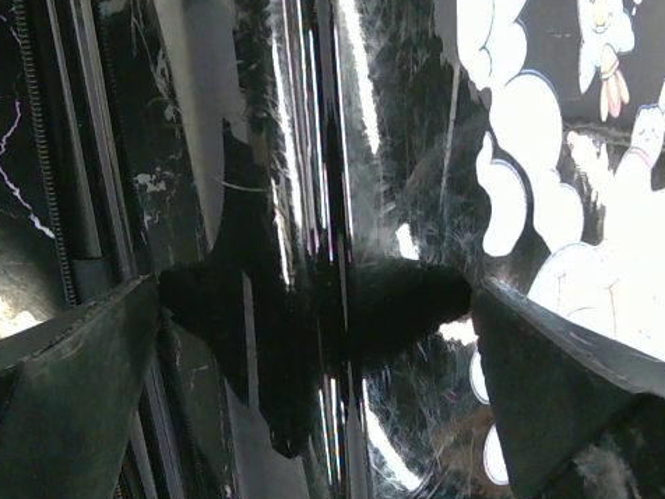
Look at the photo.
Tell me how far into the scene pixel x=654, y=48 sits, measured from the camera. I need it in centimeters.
About 17.9 cm.
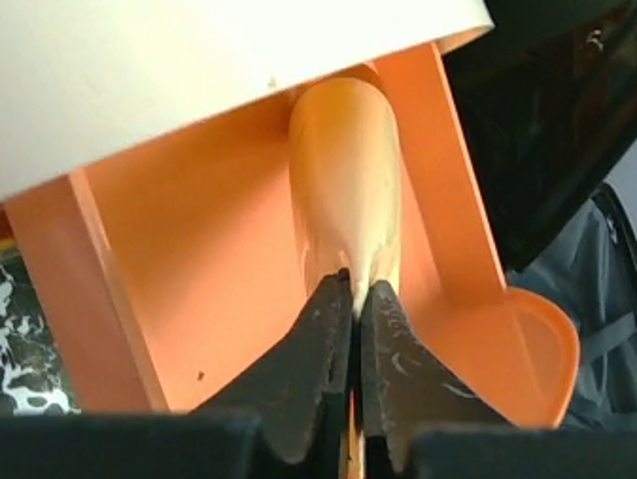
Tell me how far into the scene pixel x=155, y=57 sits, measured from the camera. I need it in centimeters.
About 14.0 cm.
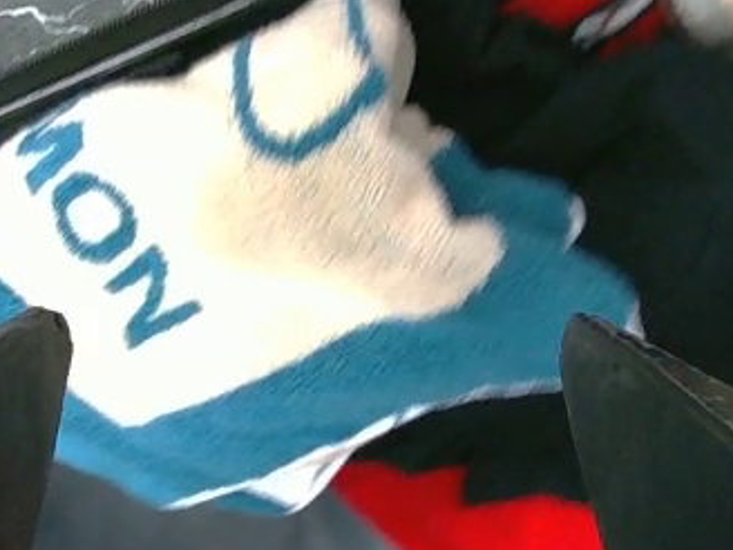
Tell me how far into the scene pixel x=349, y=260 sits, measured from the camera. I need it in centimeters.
About 18.6 cm.
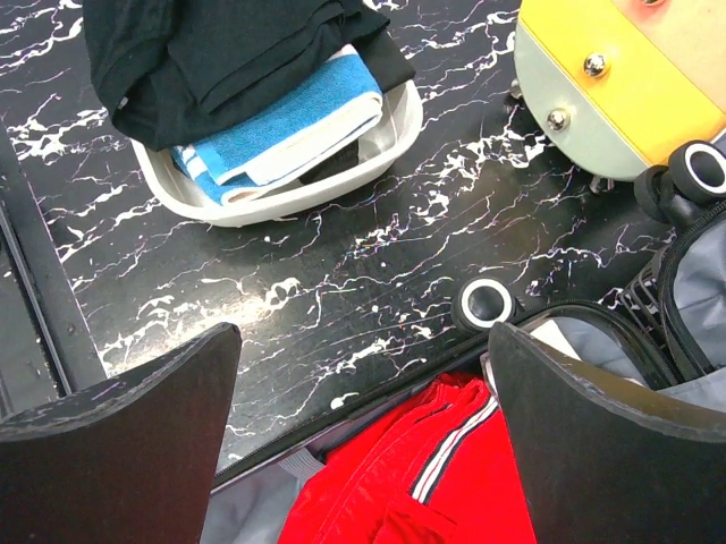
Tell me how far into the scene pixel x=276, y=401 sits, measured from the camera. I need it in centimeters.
About 42.1 cm.
